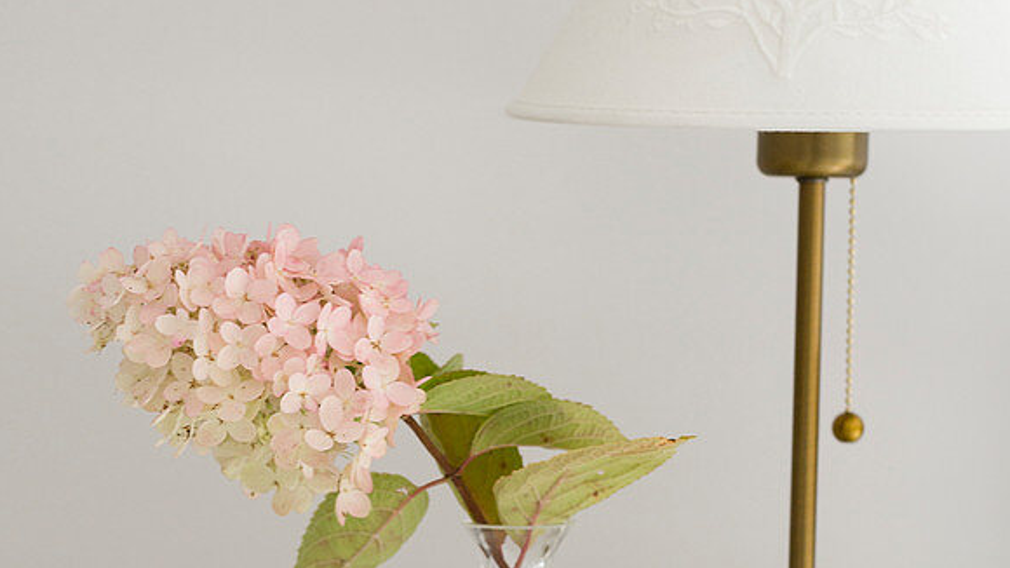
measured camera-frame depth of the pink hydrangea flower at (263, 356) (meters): 1.12
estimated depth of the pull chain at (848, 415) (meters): 1.41
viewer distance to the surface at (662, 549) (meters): 1.52
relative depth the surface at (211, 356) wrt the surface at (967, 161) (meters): -0.37
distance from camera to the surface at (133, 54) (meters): 1.49
